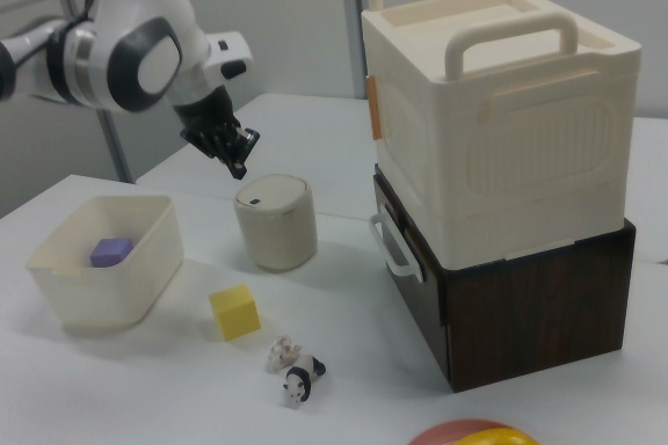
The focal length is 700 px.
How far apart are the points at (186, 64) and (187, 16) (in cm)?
5.6
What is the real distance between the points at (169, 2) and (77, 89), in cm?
14.4
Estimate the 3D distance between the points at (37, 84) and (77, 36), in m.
0.077
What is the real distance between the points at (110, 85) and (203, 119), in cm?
18.1
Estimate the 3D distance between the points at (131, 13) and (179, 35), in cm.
7.0
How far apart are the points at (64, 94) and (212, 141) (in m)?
0.237
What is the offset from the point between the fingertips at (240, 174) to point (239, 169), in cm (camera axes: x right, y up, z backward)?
0.2, 0.4, 2.3
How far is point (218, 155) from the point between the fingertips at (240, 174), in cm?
5.4
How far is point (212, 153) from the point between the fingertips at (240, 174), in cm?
5.8
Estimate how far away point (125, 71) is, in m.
0.761
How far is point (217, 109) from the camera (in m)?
0.930
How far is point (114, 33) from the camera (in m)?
0.761
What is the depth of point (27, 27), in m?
0.809
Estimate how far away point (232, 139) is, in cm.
98.1
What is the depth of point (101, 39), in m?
0.761
